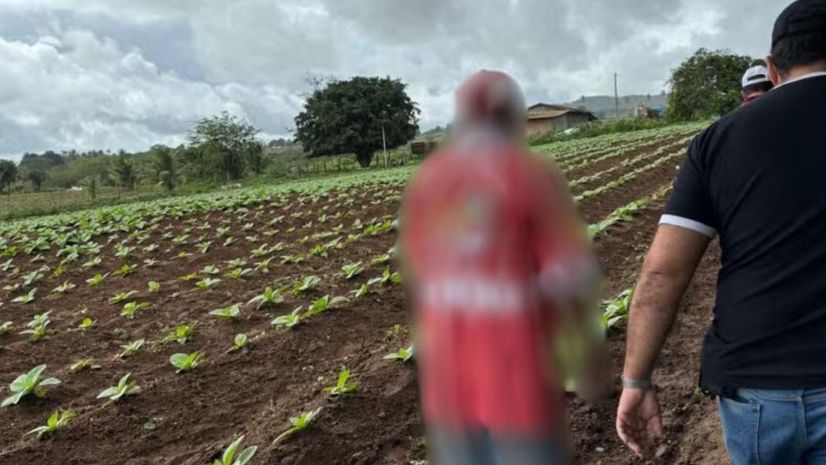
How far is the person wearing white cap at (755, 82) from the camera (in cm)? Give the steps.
Edges: (740, 91), (771, 80)
Physical size ≈ 25.4 cm
Size in the image = √((771 − 740)² + (91 − 80)²) = 33 px
Focal length ≈ 660 px
Depth = focal length × physical size ÷ size in the image = 660 × 25.4 ÷ 33 = 508.0 cm
